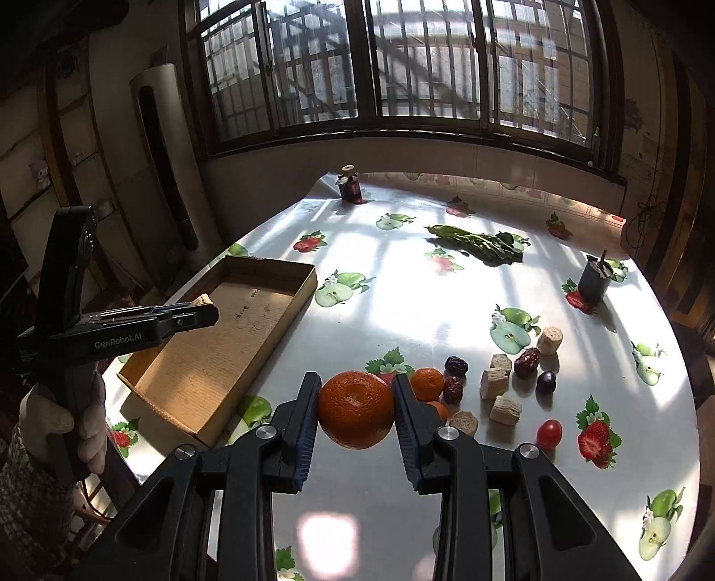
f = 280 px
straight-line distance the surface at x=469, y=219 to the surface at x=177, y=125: 1963 mm
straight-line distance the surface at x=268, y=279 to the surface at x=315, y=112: 1427 mm
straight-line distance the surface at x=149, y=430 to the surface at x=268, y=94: 1839 mm
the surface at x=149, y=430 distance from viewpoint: 260 mm
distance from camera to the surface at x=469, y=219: 577 mm
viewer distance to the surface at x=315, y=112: 1331 mm
